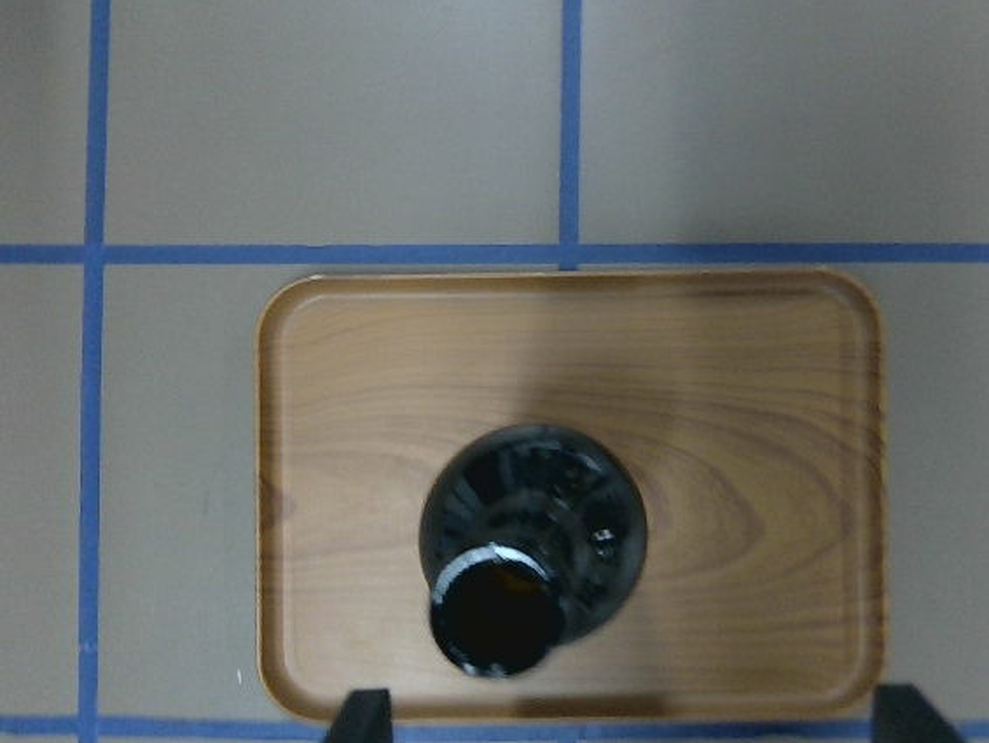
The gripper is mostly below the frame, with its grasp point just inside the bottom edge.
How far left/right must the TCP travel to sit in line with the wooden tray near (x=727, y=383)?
Right 70 mm.

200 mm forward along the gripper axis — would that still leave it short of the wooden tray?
Yes.

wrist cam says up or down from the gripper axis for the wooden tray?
Up.

